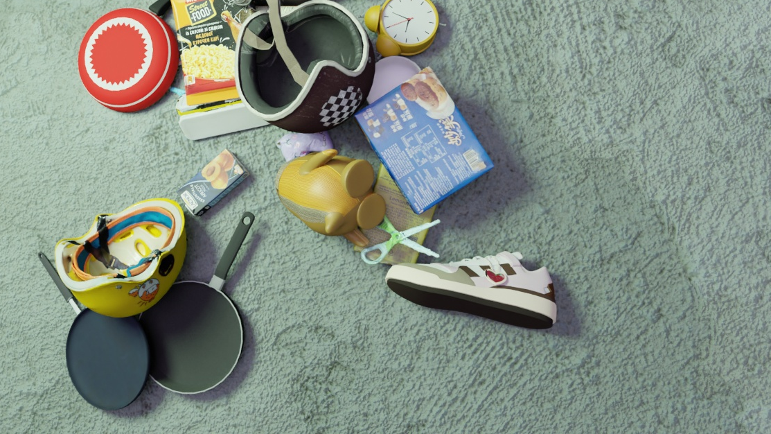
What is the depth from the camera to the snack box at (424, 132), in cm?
109.7
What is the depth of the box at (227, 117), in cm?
122.3
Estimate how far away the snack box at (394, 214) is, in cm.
115.8
